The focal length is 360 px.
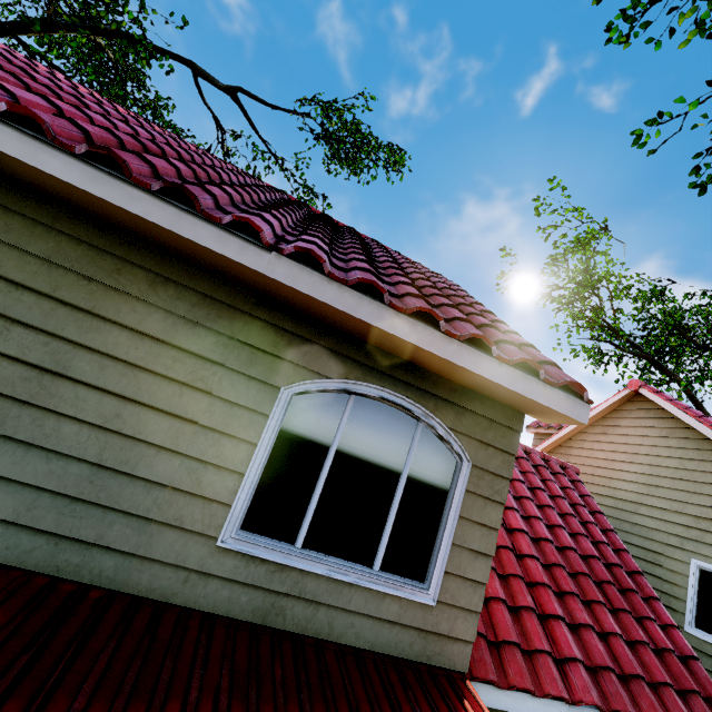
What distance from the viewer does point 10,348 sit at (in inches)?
100

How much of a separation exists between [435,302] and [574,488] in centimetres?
689

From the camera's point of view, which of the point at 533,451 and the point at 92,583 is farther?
the point at 533,451

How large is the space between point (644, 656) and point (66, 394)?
785 centimetres

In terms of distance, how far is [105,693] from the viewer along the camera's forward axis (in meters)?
1.86

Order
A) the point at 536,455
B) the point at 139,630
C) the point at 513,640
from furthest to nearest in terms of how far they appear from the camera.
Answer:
1. the point at 536,455
2. the point at 513,640
3. the point at 139,630

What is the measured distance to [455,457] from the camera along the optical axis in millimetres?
3527

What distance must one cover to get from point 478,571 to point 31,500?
3.69 m

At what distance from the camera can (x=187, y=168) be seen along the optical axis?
140 inches

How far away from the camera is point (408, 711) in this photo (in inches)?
100

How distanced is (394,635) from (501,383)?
2.38 meters

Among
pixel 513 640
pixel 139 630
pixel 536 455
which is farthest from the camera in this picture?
pixel 536 455

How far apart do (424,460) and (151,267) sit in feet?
9.69

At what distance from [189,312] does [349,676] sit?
10.1 ft

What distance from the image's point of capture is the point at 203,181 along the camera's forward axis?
370 centimetres

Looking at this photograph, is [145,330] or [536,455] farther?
[536,455]

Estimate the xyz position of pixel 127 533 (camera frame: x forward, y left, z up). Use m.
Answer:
(2.60, 1.67, -1.29)

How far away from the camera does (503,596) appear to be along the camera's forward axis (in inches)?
186

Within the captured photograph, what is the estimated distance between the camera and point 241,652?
2.47 meters

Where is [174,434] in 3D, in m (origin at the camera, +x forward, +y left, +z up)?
(2.78, 1.42, -0.61)

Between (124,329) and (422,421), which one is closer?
(124,329)

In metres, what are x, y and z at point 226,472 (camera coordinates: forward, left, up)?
(2.86, 1.04, -0.94)

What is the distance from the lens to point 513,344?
366cm
